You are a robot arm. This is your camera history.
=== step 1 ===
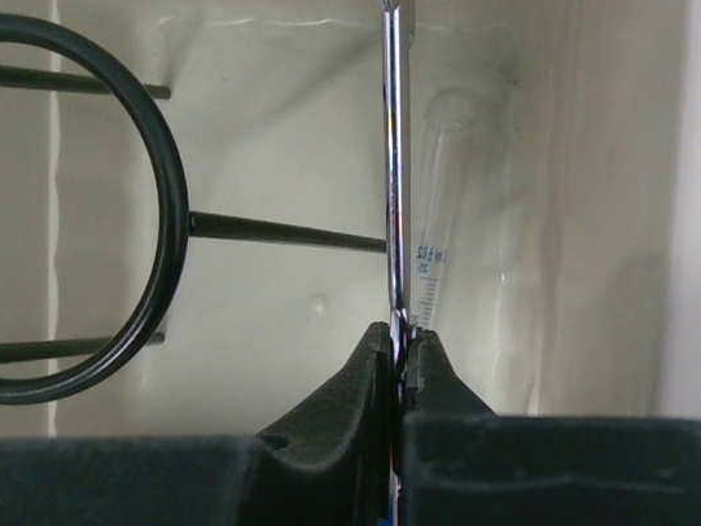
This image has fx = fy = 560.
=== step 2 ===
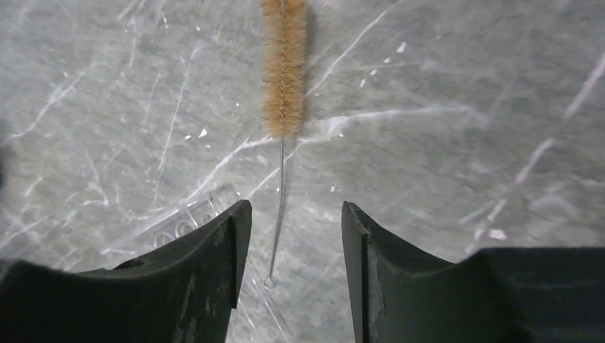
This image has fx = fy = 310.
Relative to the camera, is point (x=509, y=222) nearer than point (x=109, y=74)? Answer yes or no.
Yes

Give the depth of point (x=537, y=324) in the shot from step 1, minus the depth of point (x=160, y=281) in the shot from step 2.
164 mm

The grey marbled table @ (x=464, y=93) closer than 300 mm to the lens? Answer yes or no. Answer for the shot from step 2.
Yes

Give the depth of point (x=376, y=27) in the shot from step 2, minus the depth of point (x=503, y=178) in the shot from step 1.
-35 mm

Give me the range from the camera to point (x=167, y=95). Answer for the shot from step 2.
225 mm

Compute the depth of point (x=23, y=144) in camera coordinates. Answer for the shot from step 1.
212 mm

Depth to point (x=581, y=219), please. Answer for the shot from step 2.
179 mm

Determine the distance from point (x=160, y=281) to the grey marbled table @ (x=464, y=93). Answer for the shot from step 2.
187 mm

